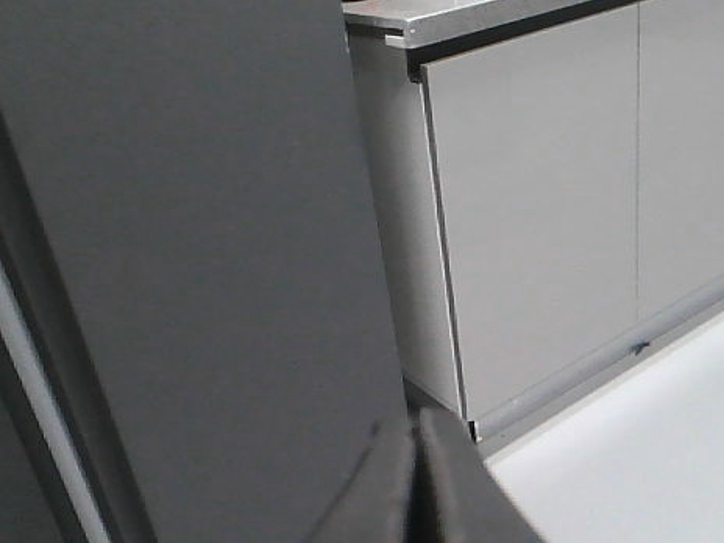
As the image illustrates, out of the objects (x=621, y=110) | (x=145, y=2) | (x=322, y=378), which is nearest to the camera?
(x=145, y=2)

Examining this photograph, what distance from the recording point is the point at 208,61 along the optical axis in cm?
76.9

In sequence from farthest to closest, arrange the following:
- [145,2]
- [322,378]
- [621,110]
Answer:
1. [621,110]
2. [322,378]
3. [145,2]

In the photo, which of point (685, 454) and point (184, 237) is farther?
point (685, 454)

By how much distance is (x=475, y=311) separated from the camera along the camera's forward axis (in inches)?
52.01

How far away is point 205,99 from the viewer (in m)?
0.778

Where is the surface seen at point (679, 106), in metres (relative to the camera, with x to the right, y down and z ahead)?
(0.624, -0.324, 1.463)

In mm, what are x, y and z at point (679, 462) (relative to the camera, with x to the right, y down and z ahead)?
(453, 273, 1072)

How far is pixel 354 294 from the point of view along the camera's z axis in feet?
3.156

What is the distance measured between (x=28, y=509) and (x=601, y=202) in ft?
3.501

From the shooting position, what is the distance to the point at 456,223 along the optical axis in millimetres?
1240

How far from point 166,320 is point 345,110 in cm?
30.6

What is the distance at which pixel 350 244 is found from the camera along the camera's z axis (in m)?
0.937

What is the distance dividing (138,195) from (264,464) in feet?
1.226

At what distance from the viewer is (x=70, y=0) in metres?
0.685

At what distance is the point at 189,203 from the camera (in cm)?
80.6

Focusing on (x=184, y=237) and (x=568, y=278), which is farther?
(x=568, y=278)

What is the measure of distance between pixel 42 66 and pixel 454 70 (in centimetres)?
62.5

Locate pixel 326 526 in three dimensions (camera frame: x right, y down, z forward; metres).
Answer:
(-0.004, 0.028, 0.086)

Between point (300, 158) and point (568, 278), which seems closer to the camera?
point (300, 158)

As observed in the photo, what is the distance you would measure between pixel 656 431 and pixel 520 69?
0.605 metres

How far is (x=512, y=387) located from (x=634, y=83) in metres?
0.617

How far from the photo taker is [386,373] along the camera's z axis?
102.8 cm
